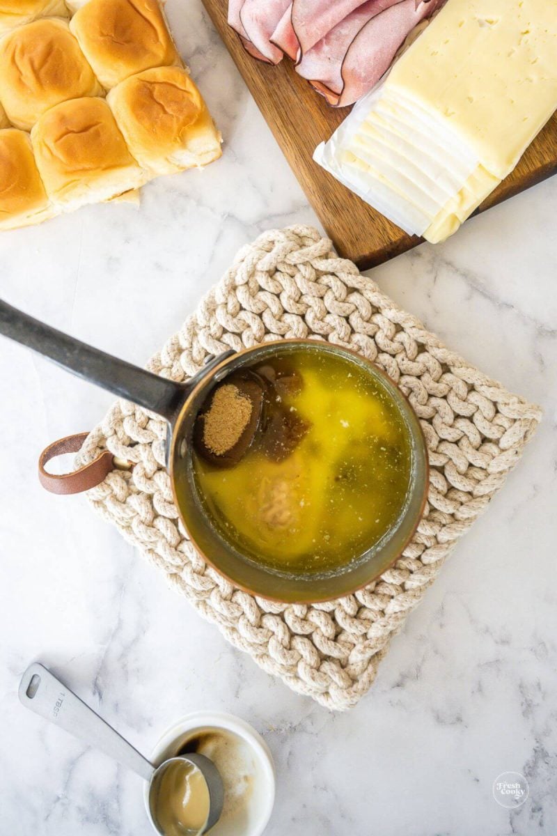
[request] Not the pixel distance, the real one: how far is the copper rim of pan seen at (x=255, y=351) from the braided rope trivet seen at (x=434, y=390)?
[reply] 0.119 m
[request] What's the depth to the braided rope trivet?
[reply] 0.532 m
[request] Can you estimate how wide the copper rim of pan actually is?
[reply] 0.128 m
[request] Tell me the width of the golden brown slider bun seen at (x=164, y=120) in the real world.
[reply] 0.052 m
[request] Not the length, the width: how wide is the braided rope trivet?
[reply] 0.235 m
